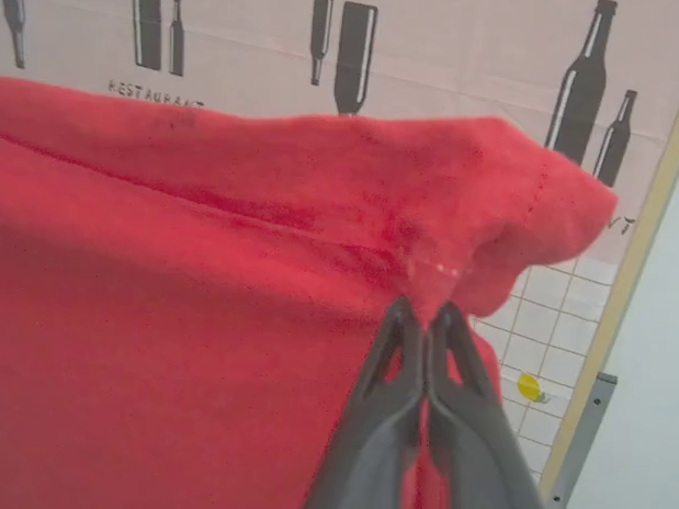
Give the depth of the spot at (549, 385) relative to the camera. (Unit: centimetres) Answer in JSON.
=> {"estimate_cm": 67.7}
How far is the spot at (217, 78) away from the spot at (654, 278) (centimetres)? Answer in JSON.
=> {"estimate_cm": 66.0}
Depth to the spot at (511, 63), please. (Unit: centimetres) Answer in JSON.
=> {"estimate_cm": 58.7}
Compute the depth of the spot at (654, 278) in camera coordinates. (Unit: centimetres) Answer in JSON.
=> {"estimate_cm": 71.9}
